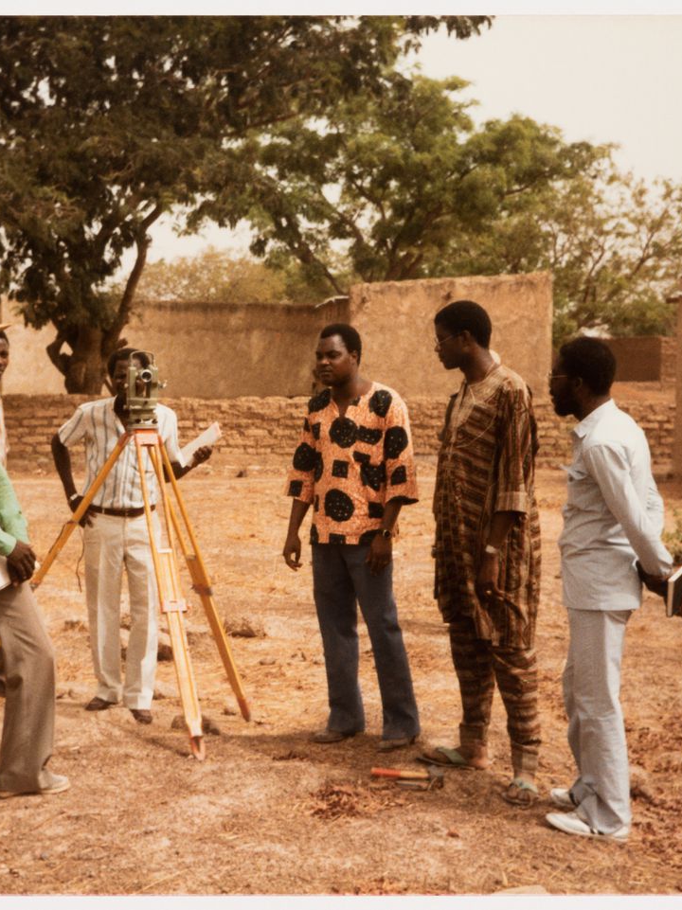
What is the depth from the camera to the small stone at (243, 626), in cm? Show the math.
Edge pixels: (225, 627), (265, 627)
Real span across the line of sight ≈ 21.9 cm
Span in the image = 265 - 225 = 40 px
Focal length ≈ 1270 px
Depth = focal length × real span / span in the image = 1270 × 21.9 / 40 = 695.3 cm
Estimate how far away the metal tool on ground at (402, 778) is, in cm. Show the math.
Edge pixels: (371, 776), (444, 779)
Real span across the line of sight ≈ 23.7 cm
Span in the image = √((444 - 371)² + (779 - 776)²) = 73 px
Depth = focal length × real span / span in the image = 1270 × 23.7 / 73 = 412.3 cm
